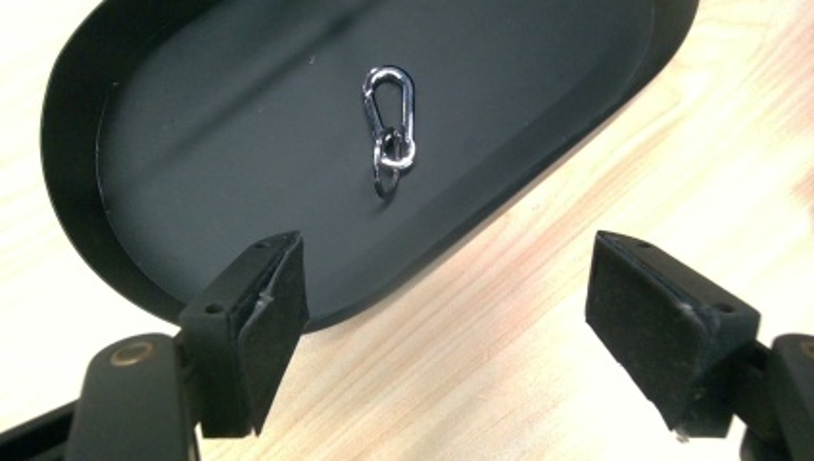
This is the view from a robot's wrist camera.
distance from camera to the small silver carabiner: 8 in.
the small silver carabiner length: 2 in.
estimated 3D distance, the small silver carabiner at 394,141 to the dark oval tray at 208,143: 3 in.
